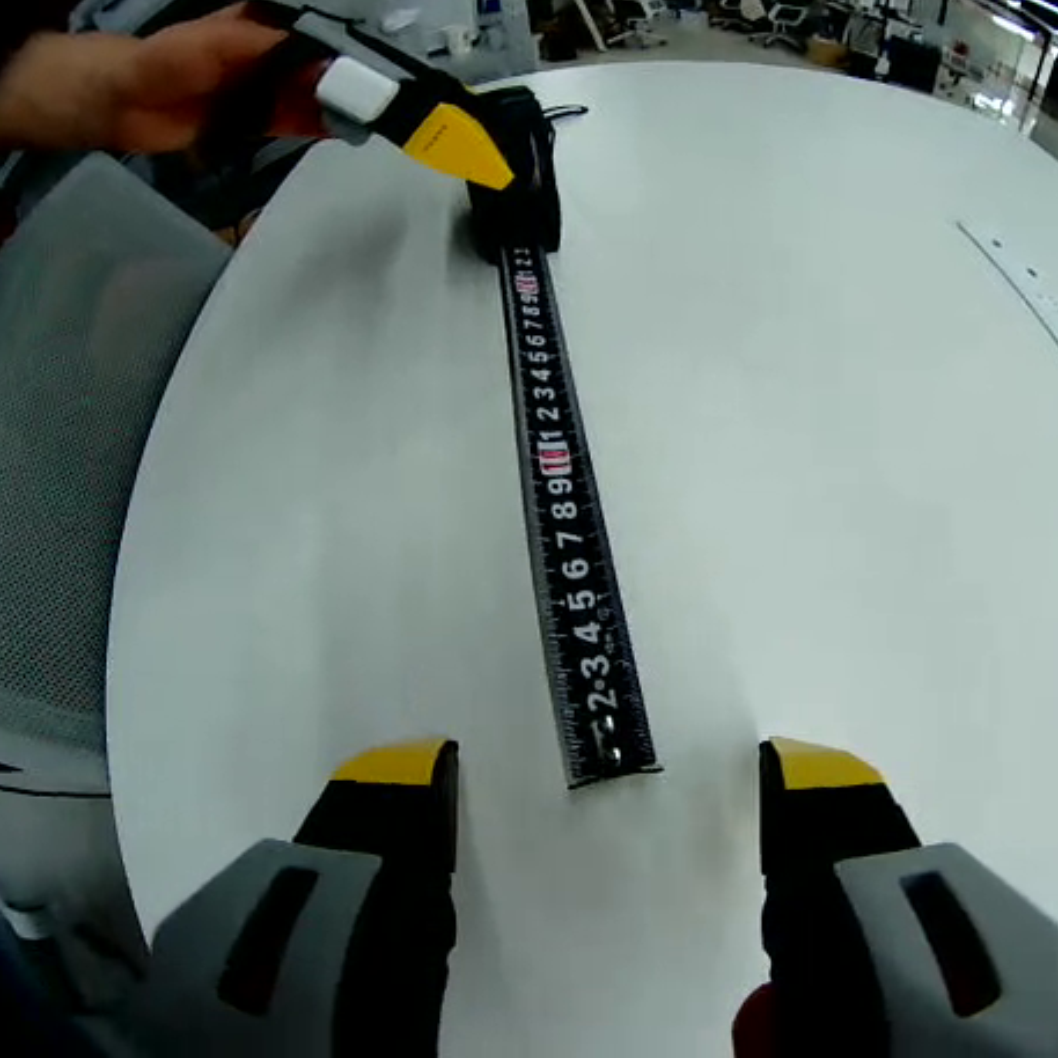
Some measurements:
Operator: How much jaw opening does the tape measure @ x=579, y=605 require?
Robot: 0.9 inches
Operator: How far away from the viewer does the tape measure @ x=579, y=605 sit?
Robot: 5.6 inches
